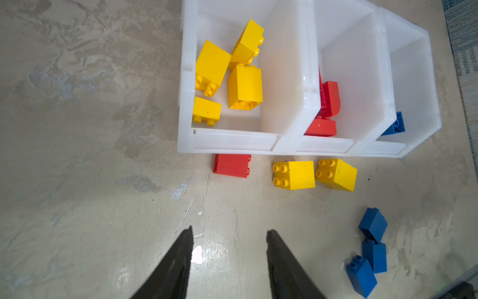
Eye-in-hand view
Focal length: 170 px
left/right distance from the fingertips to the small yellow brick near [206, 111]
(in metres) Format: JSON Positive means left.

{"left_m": 0.029}

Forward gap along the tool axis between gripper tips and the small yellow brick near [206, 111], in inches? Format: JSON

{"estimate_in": 4.7}

